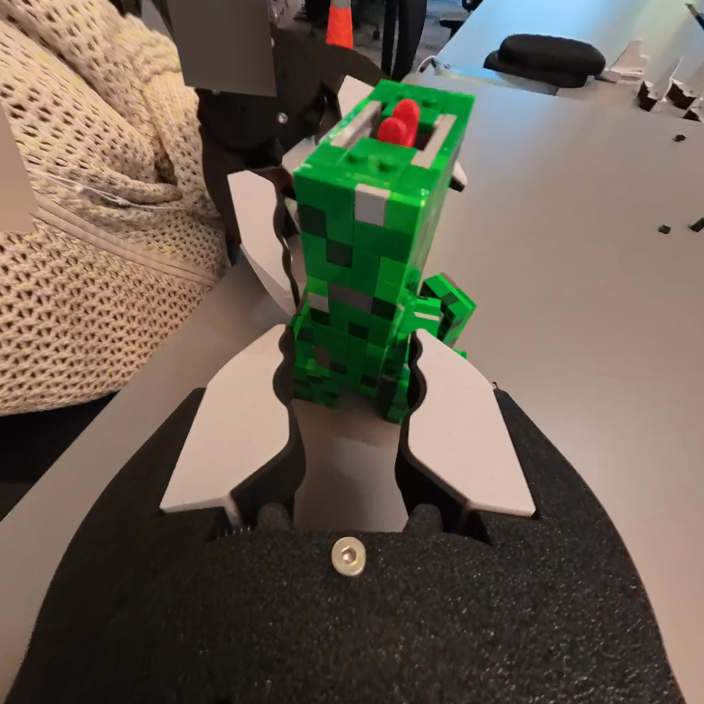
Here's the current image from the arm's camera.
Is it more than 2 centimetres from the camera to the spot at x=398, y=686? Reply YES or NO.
YES
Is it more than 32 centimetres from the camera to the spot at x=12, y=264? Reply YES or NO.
NO
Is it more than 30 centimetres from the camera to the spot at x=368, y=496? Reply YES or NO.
NO
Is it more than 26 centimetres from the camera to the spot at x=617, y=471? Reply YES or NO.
NO
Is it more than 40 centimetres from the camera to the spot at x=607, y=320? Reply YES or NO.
NO
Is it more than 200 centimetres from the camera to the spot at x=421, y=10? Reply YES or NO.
NO
